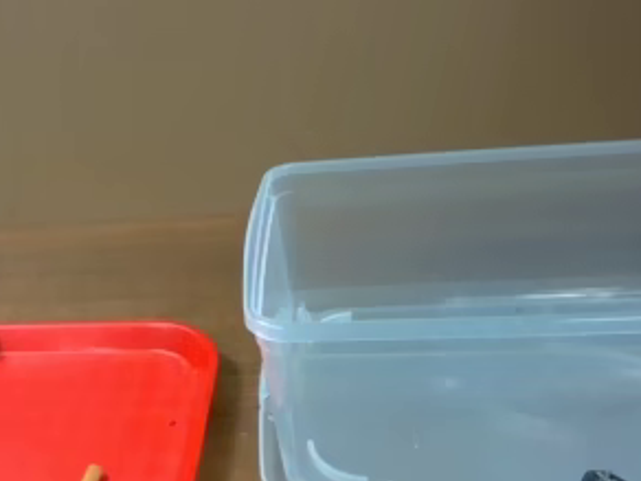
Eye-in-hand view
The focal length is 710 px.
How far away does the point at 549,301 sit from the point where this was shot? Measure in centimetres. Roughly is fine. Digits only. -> 47
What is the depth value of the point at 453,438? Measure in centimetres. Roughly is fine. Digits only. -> 32
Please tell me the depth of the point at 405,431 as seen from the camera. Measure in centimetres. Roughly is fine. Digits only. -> 32
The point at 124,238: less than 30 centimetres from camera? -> nope
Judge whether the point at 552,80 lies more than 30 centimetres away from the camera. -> yep
